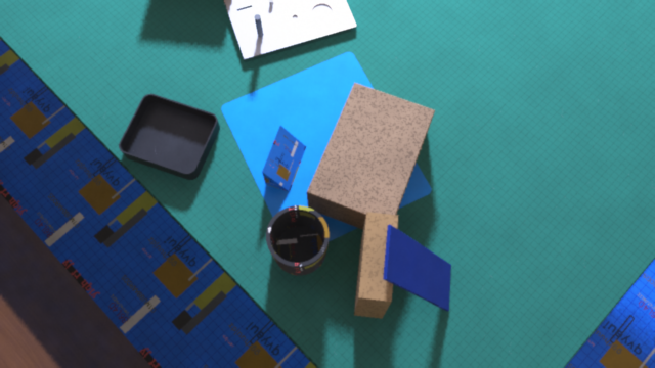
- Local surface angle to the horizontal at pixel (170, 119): 0 degrees
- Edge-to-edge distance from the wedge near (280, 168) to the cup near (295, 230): 47 mm
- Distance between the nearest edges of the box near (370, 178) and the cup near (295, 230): 17 mm
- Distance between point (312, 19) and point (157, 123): 281 mm
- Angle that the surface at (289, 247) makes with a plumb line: 90 degrees
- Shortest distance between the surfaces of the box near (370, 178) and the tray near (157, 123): 161 mm
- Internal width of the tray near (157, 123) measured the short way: 93 mm
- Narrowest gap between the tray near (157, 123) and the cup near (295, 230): 140 mm
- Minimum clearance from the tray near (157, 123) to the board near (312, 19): 104 mm
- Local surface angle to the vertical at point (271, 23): 90 degrees
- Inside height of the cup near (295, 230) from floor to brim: 63 mm
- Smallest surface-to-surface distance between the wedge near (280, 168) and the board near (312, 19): 139 mm
